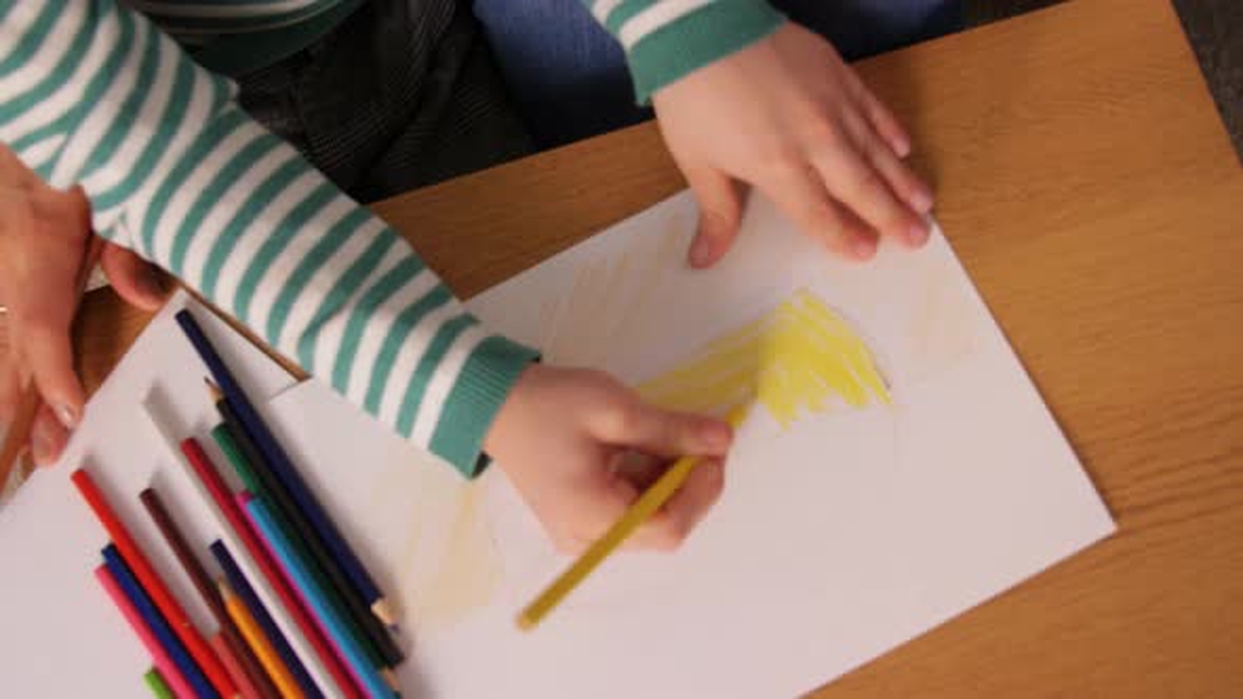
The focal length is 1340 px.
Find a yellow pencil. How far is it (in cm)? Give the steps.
Location: (616, 535)
Edge pixels: (521, 628), (744, 409)
Apparent span = √((744 − 521)² + (628 − 409)²) = 313 px
Physical span ≈ 13.7 cm
Depth = focal length × physical span / apparent span = 1340 × 13.7 / 313 = 58.7 cm
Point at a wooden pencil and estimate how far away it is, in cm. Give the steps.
Location: (283, 466)
Edge pixels: (182, 310), (392, 622)
Apparent span = √((392 − 182)² + (622 − 310)²) = 376 px
Physical span ≈ 17.5 cm
Depth = focal length × physical span / apparent span = 1340 × 17.5 / 376 = 62.4 cm
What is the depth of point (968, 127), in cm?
64.7
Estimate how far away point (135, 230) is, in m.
0.614
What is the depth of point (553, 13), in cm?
73.2
